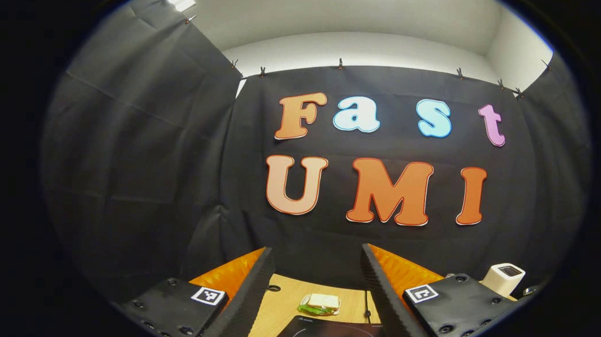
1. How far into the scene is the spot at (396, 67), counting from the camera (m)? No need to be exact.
0.85m
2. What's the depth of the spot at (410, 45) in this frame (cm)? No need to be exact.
143cm
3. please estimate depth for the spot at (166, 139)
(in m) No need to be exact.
0.65m
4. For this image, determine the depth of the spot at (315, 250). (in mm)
789mm
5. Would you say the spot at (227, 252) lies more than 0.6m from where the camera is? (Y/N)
Y
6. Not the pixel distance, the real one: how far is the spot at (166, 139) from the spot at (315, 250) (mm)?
888mm
